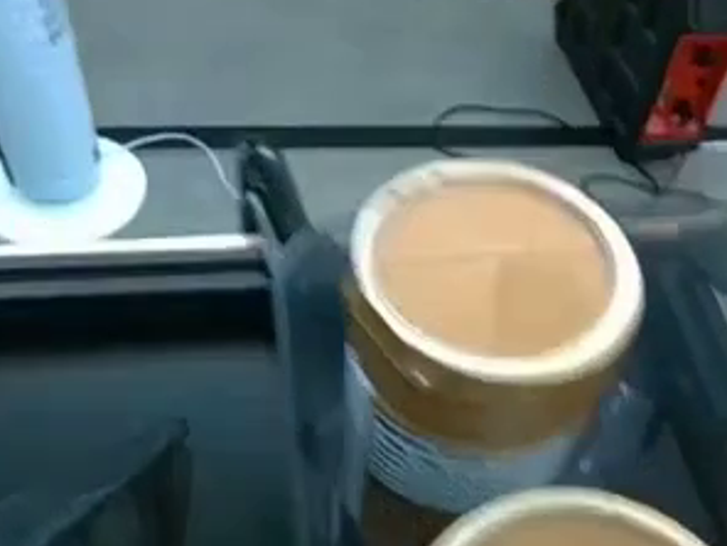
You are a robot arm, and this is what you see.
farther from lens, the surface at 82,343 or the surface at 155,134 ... The surface at 155,134.
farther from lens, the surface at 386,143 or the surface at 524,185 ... The surface at 386,143.
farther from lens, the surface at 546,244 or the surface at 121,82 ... The surface at 121,82.
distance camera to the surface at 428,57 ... 6.2ft.
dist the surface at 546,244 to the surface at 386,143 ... 5.1ft.
